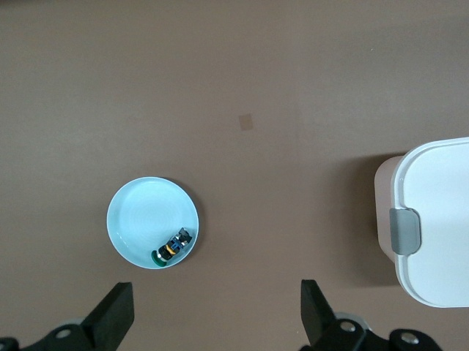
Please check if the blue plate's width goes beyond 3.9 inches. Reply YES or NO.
YES
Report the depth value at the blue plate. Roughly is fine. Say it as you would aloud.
Twenty-three inches
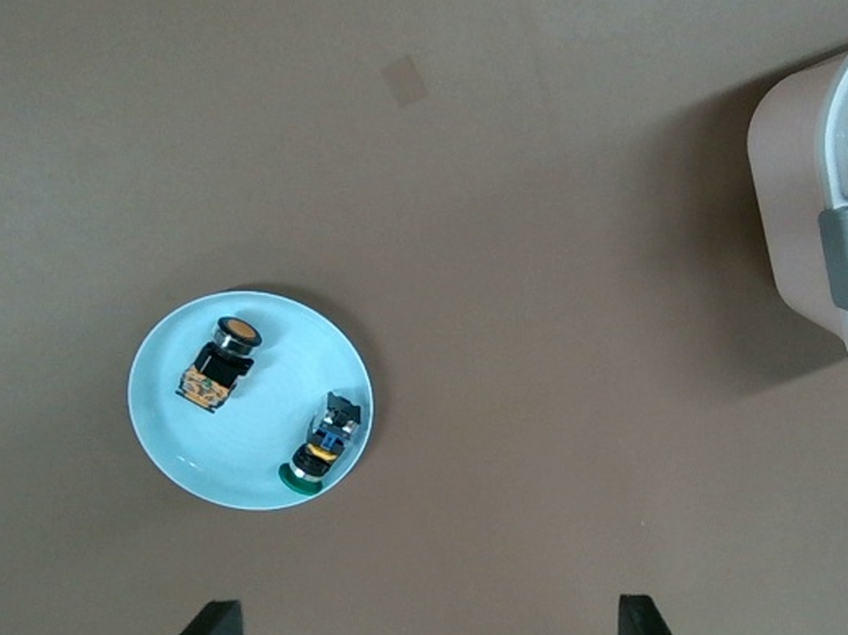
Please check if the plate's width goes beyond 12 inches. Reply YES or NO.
NO
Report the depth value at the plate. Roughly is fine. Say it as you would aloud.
Twenty inches
